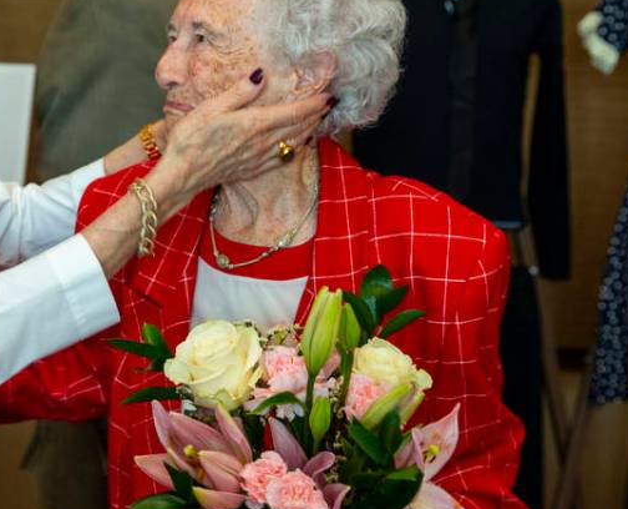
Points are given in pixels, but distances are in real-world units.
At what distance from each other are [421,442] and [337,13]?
26.2 inches

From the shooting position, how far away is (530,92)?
4207mm

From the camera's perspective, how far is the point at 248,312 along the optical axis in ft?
6.75

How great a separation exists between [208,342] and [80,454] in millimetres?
1511

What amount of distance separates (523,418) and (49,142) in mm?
1140

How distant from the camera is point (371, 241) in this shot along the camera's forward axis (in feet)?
6.71

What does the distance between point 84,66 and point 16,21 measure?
1689 millimetres

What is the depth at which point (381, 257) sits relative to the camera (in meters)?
2.04

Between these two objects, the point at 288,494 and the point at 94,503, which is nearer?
the point at 288,494

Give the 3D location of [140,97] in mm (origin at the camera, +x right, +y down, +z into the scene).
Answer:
(-329, -296, 2892)

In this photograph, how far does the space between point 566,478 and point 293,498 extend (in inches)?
82.7

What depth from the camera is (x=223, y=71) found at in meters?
2.09

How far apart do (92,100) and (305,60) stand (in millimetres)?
920

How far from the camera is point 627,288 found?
142 inches

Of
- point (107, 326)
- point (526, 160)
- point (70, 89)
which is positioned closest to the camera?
point (107, 326)

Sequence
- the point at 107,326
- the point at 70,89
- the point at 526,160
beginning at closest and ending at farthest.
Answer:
the point at 107,326
the point at 70,89
the point at 526,160

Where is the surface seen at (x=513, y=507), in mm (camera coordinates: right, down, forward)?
(262, 331, 2035)

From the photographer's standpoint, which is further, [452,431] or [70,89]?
[70,89]

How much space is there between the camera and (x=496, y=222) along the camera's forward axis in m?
3.34

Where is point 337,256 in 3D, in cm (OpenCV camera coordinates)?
(3, 0, 203)

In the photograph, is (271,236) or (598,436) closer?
(271,236)

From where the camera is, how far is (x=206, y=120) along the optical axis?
6.51 ft

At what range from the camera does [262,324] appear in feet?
6.70
